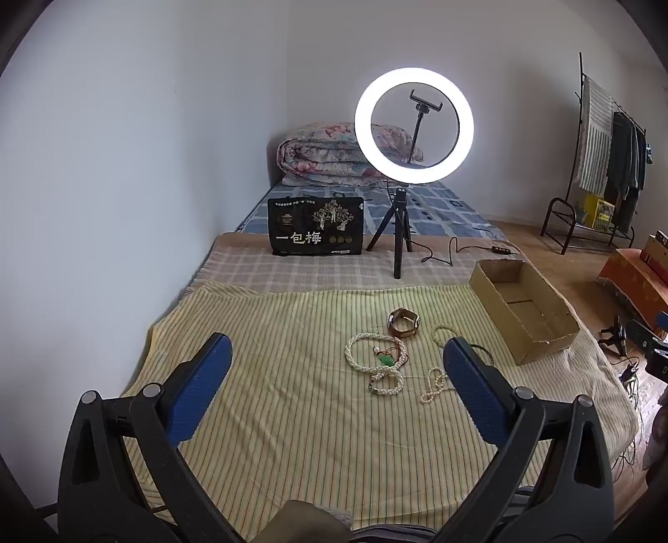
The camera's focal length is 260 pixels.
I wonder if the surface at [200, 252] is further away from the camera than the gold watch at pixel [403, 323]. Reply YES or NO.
YES
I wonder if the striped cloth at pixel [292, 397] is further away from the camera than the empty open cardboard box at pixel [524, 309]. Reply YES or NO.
NO
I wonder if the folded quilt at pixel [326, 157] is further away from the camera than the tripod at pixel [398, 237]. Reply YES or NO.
YES
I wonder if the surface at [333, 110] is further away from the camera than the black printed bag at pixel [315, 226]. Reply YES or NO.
YES
